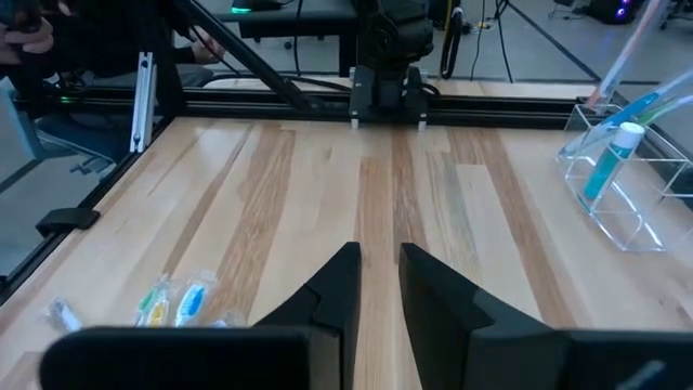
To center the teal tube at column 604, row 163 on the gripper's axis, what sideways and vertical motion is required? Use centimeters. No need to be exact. Move the gripper 29 cm right and 5 cm down.
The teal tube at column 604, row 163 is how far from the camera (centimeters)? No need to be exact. It's 41 cm away.
